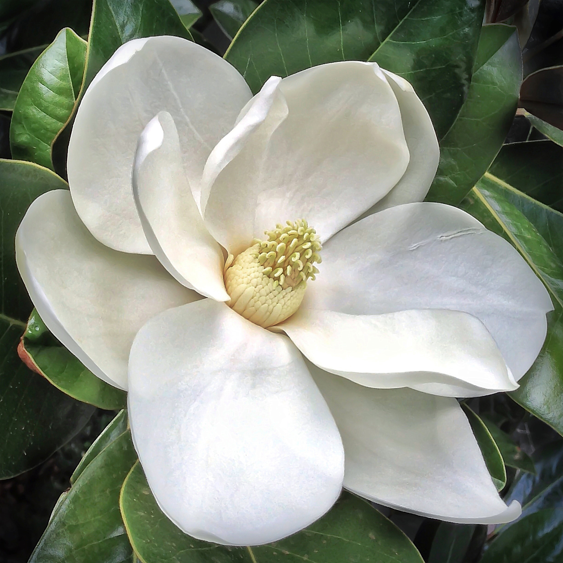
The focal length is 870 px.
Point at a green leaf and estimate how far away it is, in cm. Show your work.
Location: (481, 116)
Edges: (449, 202), (513, 29)
Span in pixels = sqrt((513 - 449)^2 + (202 - 29)^2) = 184 px
Physical span: about 7.8 cm
Depth = focal length * physical span / span in pixels = 870 * 7.8 / 184 = 36.9 cm
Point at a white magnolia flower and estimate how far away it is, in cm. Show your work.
Location: (335, 344)
Edges: (87, 92), (505, 521)
Span in pixels = sqrt((505 - 87)^2 + (521 - 92)^2) = 599 px
Physical span: about 20.6 cm
Depth = focal length * physical span / span in pixels = 870 * 20.6 / 599 = 29.9 cm
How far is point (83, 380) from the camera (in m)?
0.307
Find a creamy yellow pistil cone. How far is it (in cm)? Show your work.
Location: (273, 274)
Edges: (240, 313), (310, 228)
Span in pixels = sqrt((310 - 240)^2 + (313 - 228)^2) = 110 px
Physical span: about 4.0 cm
Depth = focal length * physical span / span in pixels = 870 * 4.0 / 110 = 31.6 cm
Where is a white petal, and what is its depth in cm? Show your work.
Location: (435, 274)
Edges: (323, 246), (552, 307)
Span in pixels = sqrt((552 - 323)^2 + (307 - 246)^2) = 237 px
Physical span: about 8.7 cm
Depth = focal length * physical span / span in pixels = 870 * 8.7 / 237 = 31.9 cm
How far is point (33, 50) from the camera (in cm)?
48.0
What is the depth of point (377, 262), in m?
0.329
